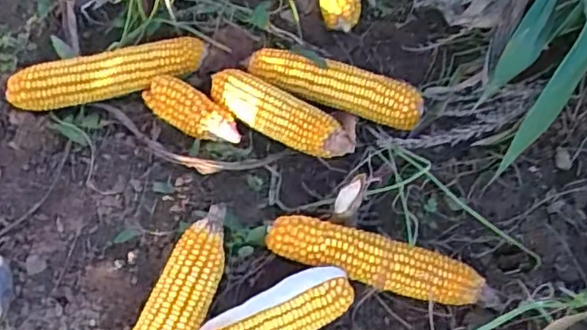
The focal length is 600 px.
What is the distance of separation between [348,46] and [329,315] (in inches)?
13.34

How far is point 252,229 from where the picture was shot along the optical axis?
23.26 inches

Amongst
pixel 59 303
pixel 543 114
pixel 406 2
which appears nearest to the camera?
pixel 59 303

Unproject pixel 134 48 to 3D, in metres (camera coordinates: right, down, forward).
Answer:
(-0.180, -0.132, 0.676)

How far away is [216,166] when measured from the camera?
641 mm

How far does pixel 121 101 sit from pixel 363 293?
0.340m

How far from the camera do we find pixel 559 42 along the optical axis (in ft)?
2.210

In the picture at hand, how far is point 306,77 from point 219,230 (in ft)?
0.669

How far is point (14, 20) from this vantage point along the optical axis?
75.0 cm

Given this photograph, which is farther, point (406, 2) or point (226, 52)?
point (406, 2)

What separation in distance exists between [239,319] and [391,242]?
0.538 feet

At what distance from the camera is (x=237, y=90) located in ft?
2.137

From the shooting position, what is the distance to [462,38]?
0.718 metres

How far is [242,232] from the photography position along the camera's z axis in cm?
59.0

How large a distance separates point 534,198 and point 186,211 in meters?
0.369

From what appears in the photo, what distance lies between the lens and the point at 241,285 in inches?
22.99

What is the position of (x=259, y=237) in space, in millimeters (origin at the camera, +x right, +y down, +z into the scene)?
(-33, 71, 587)

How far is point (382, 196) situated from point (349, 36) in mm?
215

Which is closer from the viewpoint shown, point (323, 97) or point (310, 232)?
point (310, 232)

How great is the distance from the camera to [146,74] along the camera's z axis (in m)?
0.670

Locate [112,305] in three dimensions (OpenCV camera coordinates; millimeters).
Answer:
(-172, 133, 567)

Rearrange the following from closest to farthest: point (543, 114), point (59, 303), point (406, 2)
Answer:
point (59, 303) → point (543, 114) → point (406, 2)

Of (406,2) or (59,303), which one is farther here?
(406,2)
